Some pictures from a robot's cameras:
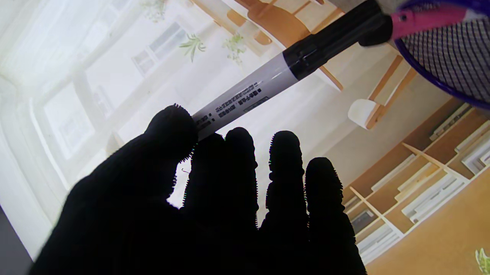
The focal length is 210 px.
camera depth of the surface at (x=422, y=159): 33.4 centimeters
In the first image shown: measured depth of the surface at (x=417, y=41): 14.5 centimeters
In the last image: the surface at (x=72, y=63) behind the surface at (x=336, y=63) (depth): 23.7 centimeters
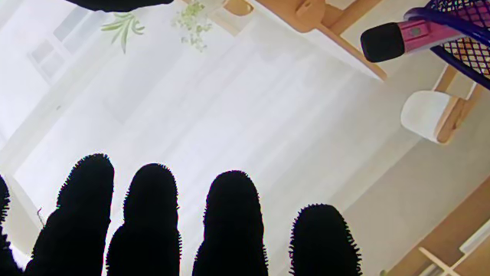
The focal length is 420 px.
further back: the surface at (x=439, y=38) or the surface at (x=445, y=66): The surface at (x=445, y=66)
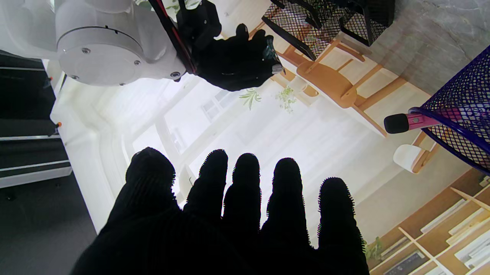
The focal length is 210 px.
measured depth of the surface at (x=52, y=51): 20.7 centimeters
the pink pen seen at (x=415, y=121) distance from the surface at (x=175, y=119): 67.4 centimeters
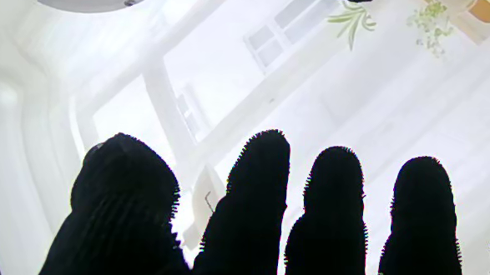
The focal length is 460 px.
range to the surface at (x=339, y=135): 54.3 centimeters
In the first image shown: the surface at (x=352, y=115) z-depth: 37.1 centimeters
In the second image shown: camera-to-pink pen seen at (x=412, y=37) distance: 21.3 centimeters
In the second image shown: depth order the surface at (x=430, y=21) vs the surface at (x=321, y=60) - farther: The surface at (x=321, y=60)
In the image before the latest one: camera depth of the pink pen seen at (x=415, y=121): 17.5 centimeters
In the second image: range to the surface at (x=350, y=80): 49.8 centimeters
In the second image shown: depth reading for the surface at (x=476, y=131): 47.1 centimeters
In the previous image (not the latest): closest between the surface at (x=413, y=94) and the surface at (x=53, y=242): The surface at (x=413, y=94)
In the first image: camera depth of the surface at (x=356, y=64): 38.0 centimeters
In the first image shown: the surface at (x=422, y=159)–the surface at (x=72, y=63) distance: 88.9 centimeters
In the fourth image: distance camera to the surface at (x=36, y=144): 96.0 centimeters
